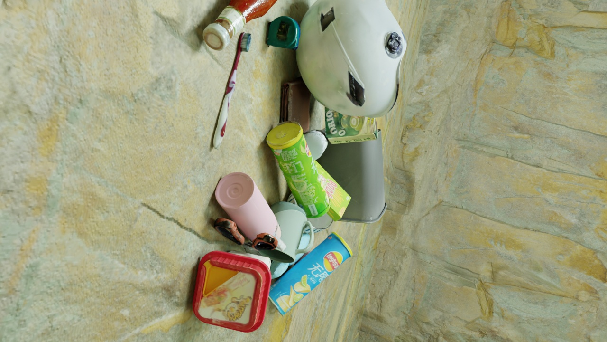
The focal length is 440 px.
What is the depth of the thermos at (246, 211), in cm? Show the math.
Opposite edges: (228, 173), (279, 250)
Actual size across the line of sight ~ 16.0 cm
Size in the image = sqrt((279 - 228)**2 + (250 - 173)**2) = 92 px
Distance from the camera = focal length * actual size / size in the image = 440 * 16.0 / 92 = 76.5 cm
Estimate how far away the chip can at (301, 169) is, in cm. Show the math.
Opposite edges: (278, 124), (323, 215)
Actual size across the line of sight ~ 20.6 cm
Size in the image = sqrt((323 - 278)**2 + (215 - 124)**2) = 102 px
Distance from the camera = focal length * actual size / size in the image = 440 * 20.6 / 102 = 88.9 cm
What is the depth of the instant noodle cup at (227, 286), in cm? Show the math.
Opposite edges: (238, 254), (224, 327)
Actual size across the line of sight ~ 12.3 cm
Size in the image = sqrt((238 - 224)**2 + (327 - 254)**2) = 74 px
Distance from the camera = focal length * actual size / size in the image = 440 * 12.3 / 74 = 73.1 cm
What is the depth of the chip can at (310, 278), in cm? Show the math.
Opposite edges: (273, 303), (344, 241)
Actual size across the line of sight ~ 21.5 cm
Size in the image = sqrt((344 - 273)**2 + (303 - 241)**2) = 94 px
Distance from the camera = focal length * actual size / size in the image = 440 * 21.5 / 94 = 100.6 cm
